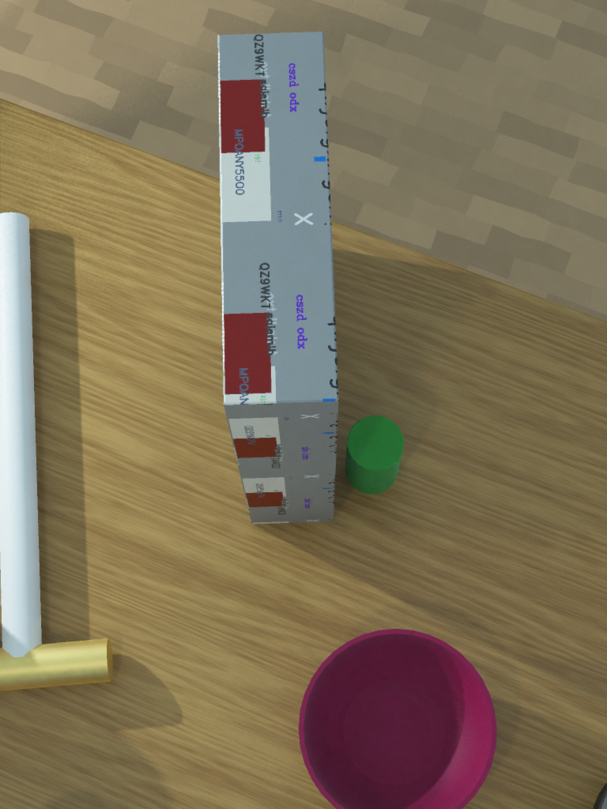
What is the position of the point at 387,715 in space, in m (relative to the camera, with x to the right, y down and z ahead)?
(0.053, 0.195, 0.874)

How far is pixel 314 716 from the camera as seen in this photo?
0.85 meters

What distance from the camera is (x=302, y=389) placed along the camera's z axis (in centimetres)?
64.9

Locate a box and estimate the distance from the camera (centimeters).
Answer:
(278, 274), 66.6 centimeters

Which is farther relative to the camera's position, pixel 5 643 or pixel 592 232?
pixel 592 232

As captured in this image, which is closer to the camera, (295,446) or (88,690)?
(295,446)

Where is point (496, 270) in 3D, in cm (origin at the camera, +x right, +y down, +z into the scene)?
(23.1, -16.0, 166.6)

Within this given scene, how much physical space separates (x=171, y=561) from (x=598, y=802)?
1.004ft

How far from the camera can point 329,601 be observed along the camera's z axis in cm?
89.9

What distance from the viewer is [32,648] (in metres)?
0.87

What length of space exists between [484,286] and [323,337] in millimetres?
328

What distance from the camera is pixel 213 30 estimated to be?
5.782ft

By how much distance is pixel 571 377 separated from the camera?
94.0 cm

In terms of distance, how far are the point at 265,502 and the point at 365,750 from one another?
0.555ft

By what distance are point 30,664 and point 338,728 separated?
0.20m

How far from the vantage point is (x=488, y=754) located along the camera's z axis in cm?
82.8

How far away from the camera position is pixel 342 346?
0.95 meters

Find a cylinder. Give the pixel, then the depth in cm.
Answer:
[373,454], 85.7 cm

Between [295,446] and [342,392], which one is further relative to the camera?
[342,392]
